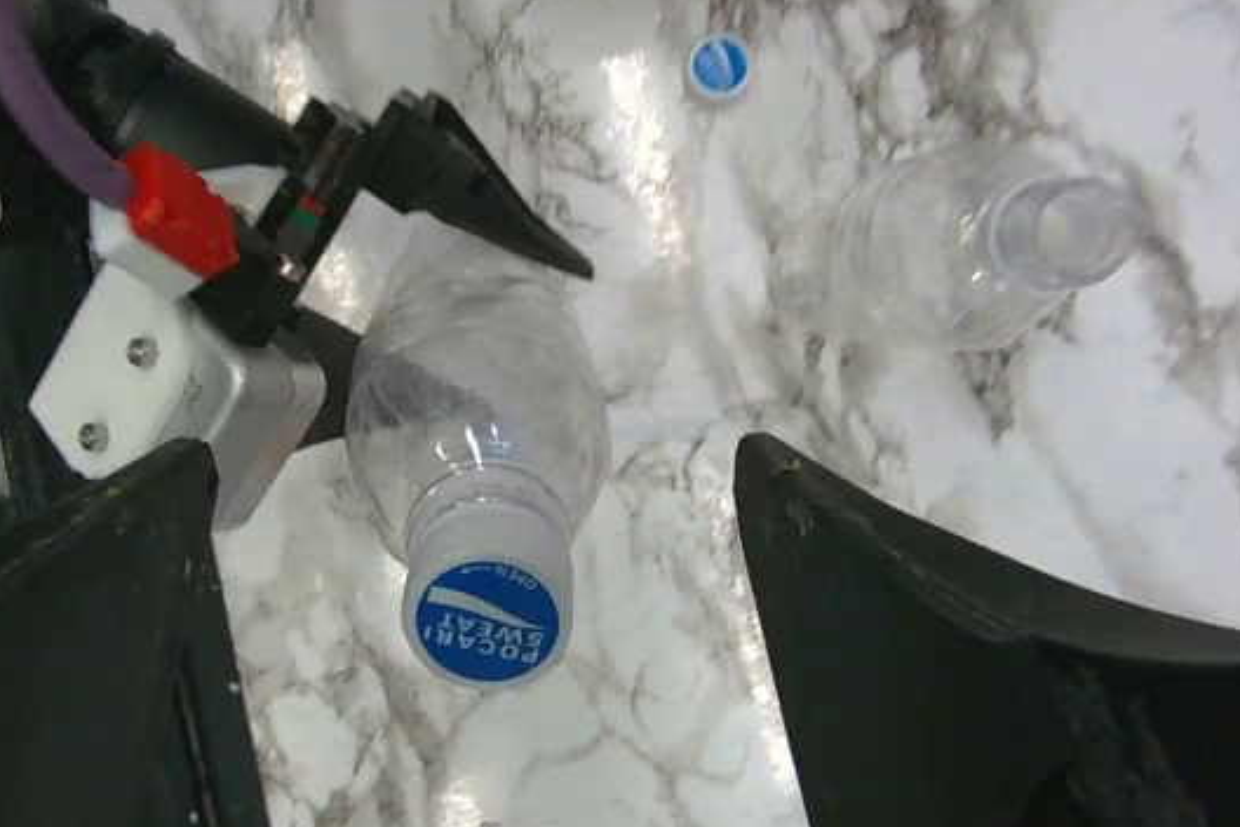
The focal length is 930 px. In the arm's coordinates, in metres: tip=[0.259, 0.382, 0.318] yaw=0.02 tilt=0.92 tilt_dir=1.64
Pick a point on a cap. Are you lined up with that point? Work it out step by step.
Cap: at (489, 569)
Spot straight below the gripper: (489, 441)
Error right in the picture: about 0.002 m
Error up in the picture: about -0.019 m
Picture right, in the arm's axes = (cos(yaw), sin(yaw)) = (cos(0.02), sin(0.02)) = (1.000, 0.020)
Picture up, in the arm's axes = (-sin(yaw), cos(yaw)) = (-0.020, 1.000)
Move = error right * picture right + error up * picture up = 0.002 * (1.000, 0.020) + (-0.019) * (-0.020, 1.000) = (0.002, -0.019) m
Goal = tip + move = (0.259, 0.382) + (0.002, -0.019) = (0.261, 0.363) m
Length of the move = sqrt(0.002^2 + (-0.019)^2) = 0.019 m
Lined up (within 0.02 m)? 0.019 < 0.02, so yes
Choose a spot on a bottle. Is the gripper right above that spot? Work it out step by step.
Bottle: at (480, 400)
Spot straight below the gripper: (489, 441)
Error right in the picture: about -0.003 m
Error up in the picture: about 0.008 m
Picture right, in the arm's axes = (cos(yaw), sin(yaw)) = (cos(0.02), sin(0.02)) = (1.000, 0.020)
Picture up, in the arm's axes = (-sin(yaw), cos(yaw)) = (-0.020, 1.000)
Move = error right * picture right + error up * picture up = -0.003 * (1.000, 0.020) + 0.008 * (-0.020, 1.000) = (-0.003, 0.008) m
Goal = tip + move = (0.259, 0.382) + (-0.003, 0.008) = (0.256, 0.390) m
Length of the move = sqrt((-0.003)^2 + 0.008^2) = 0.009 m
Lined up (within 0.02 m)? 0.009 < 0.02, so yes
